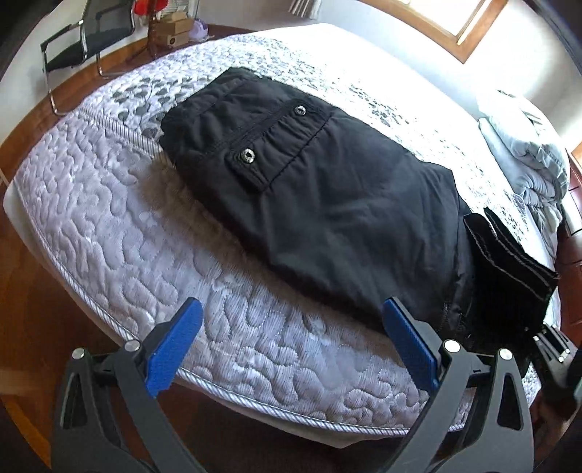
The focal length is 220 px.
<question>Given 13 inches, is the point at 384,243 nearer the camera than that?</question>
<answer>Yes.</answer>
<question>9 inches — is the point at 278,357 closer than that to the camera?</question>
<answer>Yes.</answer>
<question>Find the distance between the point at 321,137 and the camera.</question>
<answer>Approximately 8.5 inches.</answer>
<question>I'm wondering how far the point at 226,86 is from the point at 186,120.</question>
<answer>Approximately 2.9 inches.</answer>
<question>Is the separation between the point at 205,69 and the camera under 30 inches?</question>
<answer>Yes.</answer>
